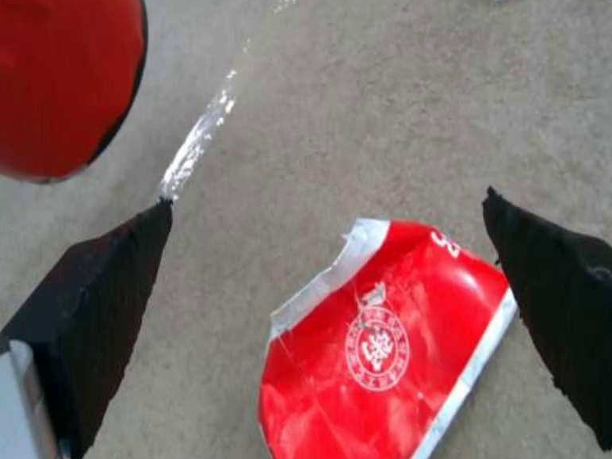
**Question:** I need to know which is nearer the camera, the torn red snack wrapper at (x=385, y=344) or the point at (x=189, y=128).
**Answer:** The torn red snack wrapper at (x=385, y=344)

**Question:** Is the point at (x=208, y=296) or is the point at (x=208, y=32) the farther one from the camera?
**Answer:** The point at (x=208, y=32)

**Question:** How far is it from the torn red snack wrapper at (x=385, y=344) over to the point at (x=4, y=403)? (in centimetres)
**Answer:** 19.3 centimetres

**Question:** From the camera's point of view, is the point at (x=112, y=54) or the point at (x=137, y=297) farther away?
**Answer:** The point at (x=112, y=54)

